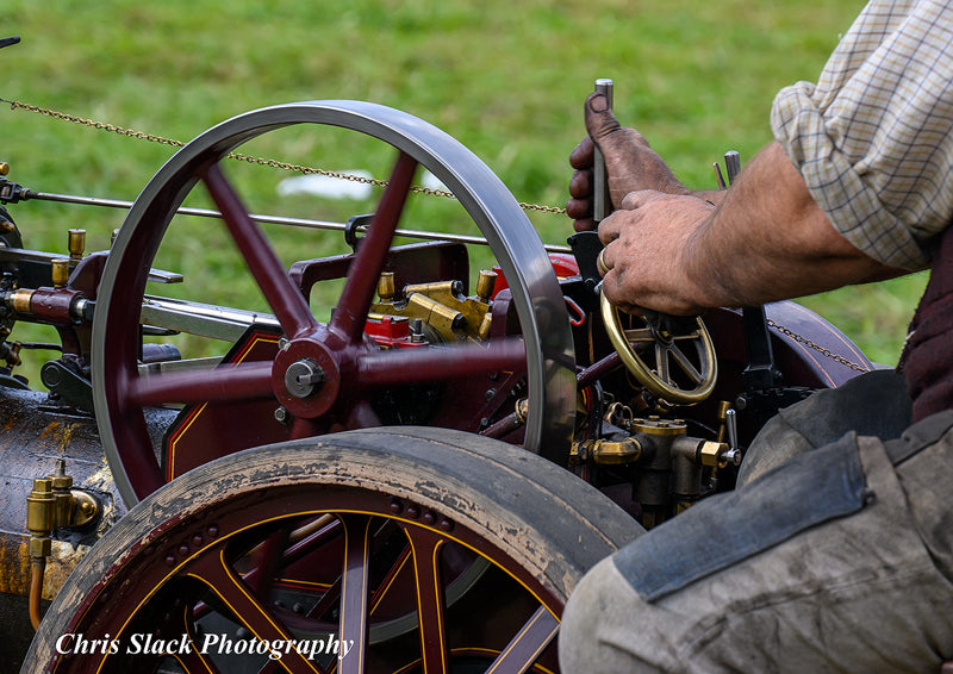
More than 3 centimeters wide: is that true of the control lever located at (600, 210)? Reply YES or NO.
NO
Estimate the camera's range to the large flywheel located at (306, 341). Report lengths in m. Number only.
1.436
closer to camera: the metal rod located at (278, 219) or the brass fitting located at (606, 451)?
brass fitting
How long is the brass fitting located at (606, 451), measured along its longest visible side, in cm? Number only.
5.9
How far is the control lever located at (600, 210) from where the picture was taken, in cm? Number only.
151.9
